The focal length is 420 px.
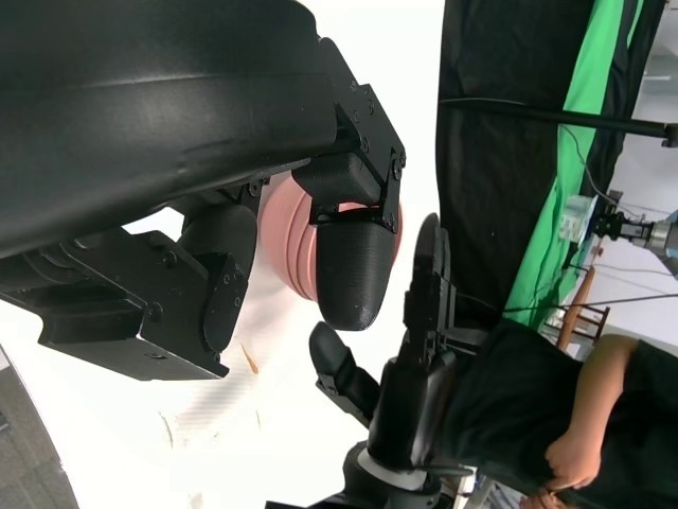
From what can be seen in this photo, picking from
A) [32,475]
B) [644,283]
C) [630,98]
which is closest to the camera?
[32,475]

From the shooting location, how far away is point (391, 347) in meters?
0.677

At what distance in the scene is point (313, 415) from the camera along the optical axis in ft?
1.777

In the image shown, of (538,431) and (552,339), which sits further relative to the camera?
(552,339)

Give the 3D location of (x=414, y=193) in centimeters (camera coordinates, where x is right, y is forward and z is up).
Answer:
(9.7, 58.5, 8.5)

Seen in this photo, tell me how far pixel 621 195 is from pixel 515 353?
1.170 metres

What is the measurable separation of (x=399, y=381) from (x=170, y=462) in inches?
8.87

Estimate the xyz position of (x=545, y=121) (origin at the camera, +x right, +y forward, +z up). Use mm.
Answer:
(385, 802, 256)

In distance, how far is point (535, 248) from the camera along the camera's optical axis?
3.065ft

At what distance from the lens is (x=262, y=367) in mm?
428

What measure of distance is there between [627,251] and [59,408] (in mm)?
1992

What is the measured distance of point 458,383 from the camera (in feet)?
3.197

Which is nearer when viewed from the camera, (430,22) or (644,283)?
(430,22)

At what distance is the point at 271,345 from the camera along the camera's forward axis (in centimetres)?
43.0

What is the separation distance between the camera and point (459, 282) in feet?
3.509

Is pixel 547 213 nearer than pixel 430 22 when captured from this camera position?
No

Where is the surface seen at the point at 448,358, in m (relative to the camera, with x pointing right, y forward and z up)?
(0.075, 0.301, -0.075)

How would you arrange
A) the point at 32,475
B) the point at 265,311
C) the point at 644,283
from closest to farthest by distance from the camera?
the point at 265,311 → the point at 32,475 → the point at 644,283

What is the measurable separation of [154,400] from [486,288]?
0.865 metres

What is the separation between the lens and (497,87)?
84.2 cm

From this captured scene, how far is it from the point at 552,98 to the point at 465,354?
58.2cm

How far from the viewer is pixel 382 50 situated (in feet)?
1.405

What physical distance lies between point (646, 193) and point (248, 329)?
6.206 feet
